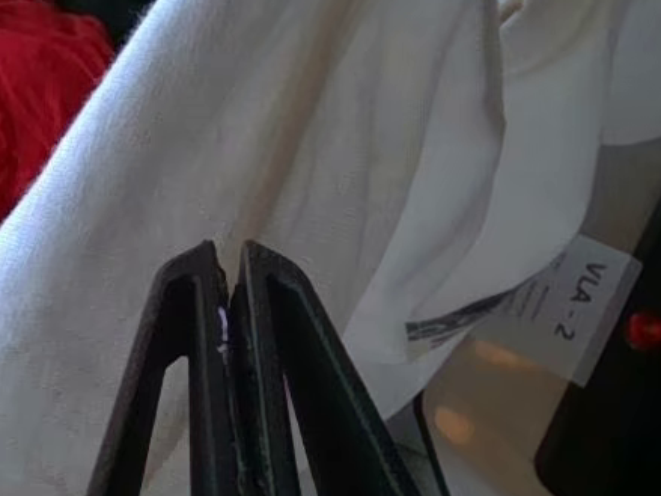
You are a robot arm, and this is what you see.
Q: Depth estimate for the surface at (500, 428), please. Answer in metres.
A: 0.758 metres, roughly.
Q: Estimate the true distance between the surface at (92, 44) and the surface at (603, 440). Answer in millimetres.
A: Somewhere around 477 millimetres.
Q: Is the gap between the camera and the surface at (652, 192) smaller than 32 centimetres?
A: no
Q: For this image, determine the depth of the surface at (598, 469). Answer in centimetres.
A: Looks like 74.5 centimetres.
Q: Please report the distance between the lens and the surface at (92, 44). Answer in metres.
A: That's 0.736 metres.
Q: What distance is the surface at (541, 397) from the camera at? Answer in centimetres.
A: The surface at (541, 397) sits about 76.0 centimetres away.
